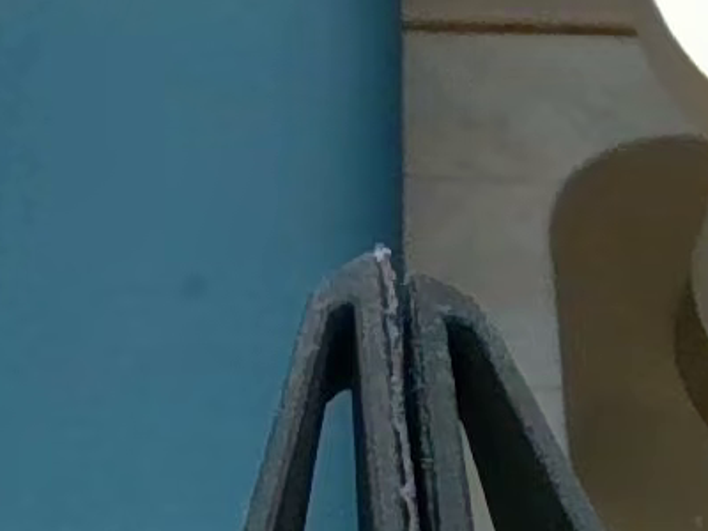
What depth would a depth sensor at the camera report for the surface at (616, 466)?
Around 1.07 metres
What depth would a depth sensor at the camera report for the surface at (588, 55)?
Around 1.56 metres
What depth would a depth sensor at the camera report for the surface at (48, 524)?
Around 0.58 metres
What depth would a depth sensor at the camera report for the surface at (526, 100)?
Around 1.49 metres
